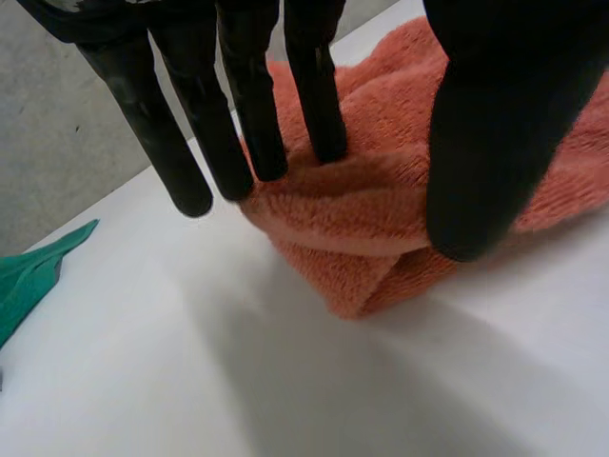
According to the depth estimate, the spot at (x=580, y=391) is 10.9 centimeters from the camera.
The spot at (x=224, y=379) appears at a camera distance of 16.8 centimeters.
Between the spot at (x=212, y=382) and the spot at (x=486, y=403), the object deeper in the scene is the spot at (x=212, y=382).
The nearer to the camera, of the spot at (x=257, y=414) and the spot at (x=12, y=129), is the spot at (x=257, y=414).
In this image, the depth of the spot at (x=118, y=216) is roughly 44.8 centimeters.
